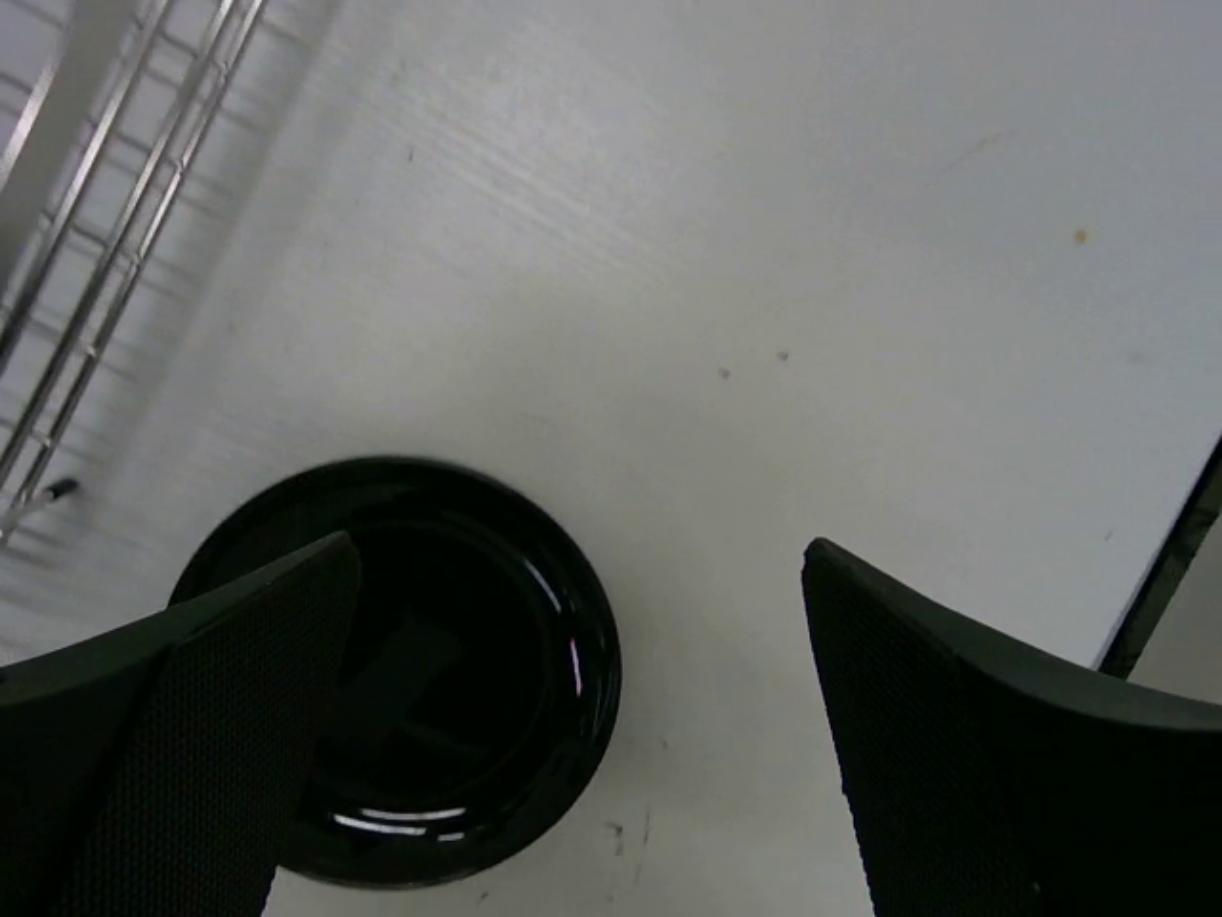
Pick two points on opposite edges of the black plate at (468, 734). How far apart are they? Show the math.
Actual size ≈ 14.9 cm
Edges: (333, 464), (500, 860)
Size in pixels = √((500 − 333)² + (860 − 464)²) = 430 px
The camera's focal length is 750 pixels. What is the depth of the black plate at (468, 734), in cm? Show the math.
Distance from the camera = focal length × actual size ÷ size in pixels = 750 × 14.9 ÷ 430 = 26.0 cm
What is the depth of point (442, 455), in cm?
25.7
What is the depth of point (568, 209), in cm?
25.2
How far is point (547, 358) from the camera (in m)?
0.257
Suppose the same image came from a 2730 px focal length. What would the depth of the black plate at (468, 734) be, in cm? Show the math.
Distance from the camera = focal length × actual size ÷ size in pixels = 2730 × 14.9 ÷ 430 = 94.6 cm
